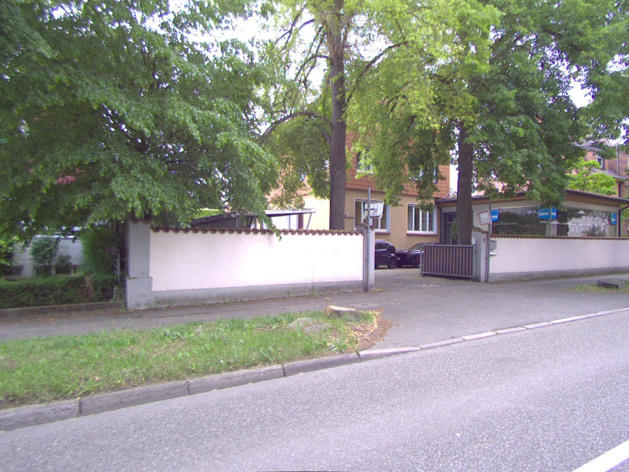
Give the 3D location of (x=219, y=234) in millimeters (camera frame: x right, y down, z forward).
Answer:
(-2342, -43, 9448)

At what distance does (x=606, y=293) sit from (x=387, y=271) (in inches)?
321

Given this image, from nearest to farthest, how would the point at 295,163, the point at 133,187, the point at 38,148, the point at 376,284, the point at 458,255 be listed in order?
the point at 133,187
the point at 38,148
the point at 376,284
the point at 295,163
the point at 458,255

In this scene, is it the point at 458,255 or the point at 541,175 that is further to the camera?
the point at 458,255

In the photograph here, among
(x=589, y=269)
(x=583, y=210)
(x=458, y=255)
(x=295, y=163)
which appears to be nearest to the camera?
(x=295, y=163)

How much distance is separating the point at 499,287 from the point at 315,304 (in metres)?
7.03

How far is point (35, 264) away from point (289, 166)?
40.2 ft

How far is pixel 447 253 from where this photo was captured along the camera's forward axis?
15.8 metres

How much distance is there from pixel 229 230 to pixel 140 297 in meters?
2.53

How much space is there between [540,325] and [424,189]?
42.9 ft

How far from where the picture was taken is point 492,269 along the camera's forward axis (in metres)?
15.3

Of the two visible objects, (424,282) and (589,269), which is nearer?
(424,282)

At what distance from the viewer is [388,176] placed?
17676mm

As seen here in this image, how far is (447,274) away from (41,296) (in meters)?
13.6

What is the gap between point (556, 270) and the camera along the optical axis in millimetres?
17891

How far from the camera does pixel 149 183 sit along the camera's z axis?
26.0 ft

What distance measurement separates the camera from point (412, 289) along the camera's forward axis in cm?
1179

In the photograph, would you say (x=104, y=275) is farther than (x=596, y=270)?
No

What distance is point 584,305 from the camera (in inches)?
391

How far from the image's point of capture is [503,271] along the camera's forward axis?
15.7 metres

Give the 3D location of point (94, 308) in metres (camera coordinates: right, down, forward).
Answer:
(-4.64, 1.47, 8.05)

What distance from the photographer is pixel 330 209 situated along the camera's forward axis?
12899mm

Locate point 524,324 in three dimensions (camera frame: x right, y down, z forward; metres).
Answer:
(4.17, 1.69, 7.78)
